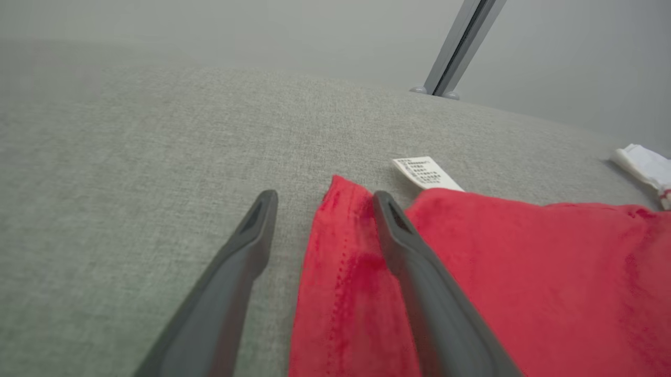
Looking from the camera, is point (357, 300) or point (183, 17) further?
point (183, 17)

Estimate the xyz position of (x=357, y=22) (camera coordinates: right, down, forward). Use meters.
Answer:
(0.039, -0.274, 0.443)

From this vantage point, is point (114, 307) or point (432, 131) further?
point (432, 131)

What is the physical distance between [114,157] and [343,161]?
119mm

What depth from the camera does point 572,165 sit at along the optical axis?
0.196 meters

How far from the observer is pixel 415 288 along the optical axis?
68mm

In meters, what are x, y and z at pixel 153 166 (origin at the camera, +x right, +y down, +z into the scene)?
(-0.090, -0.007, 0.125)

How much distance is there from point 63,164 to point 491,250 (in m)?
0.209

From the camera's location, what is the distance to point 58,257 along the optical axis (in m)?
0.089

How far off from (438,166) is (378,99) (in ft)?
0.314

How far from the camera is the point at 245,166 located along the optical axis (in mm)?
136

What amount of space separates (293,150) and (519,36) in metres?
0.542

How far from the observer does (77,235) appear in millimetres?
95

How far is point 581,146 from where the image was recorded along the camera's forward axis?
0.226 m

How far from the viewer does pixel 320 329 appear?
8.7 centimetres

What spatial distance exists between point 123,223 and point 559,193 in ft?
0.801

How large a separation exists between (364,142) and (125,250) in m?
0.135

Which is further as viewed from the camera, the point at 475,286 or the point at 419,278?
the point at 475,286

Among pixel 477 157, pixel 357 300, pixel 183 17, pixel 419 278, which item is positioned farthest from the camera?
pixel 183 17

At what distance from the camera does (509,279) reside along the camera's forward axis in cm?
11.2

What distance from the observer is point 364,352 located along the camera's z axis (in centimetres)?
8.6

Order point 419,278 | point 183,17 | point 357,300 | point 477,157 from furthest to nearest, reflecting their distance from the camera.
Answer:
point 183,17 > point 477,157 > point 357,300 > point 419,278

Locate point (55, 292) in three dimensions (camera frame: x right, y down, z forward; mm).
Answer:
(-95, 38, 81)
